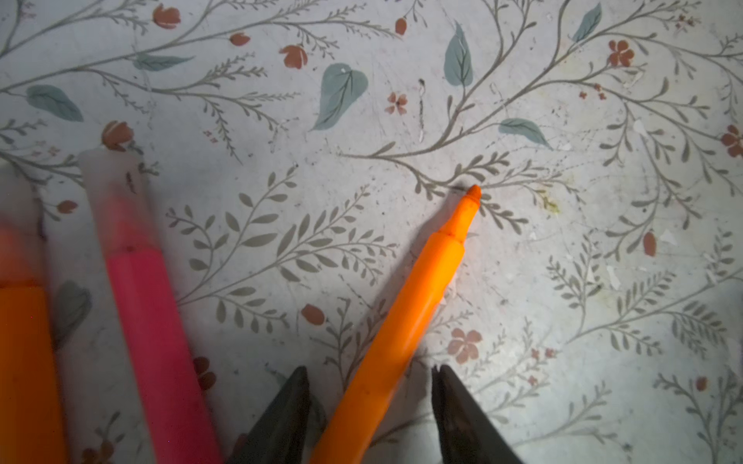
1. In the picture, would the uncapped orange pen at (405, 321) be moved right or left to get to the pale cap at (112, 192)?
Left
2. On the screen, which way vertically is the pale cap at (112, 192) from the uncapped orange pen at (405, 321)? Up or down?
Up
3. Quick check: if the gripper pushes 40 millimetres straight ahead, do the fingertips go beyond the pale cap at (112, 192)? True or false?
True
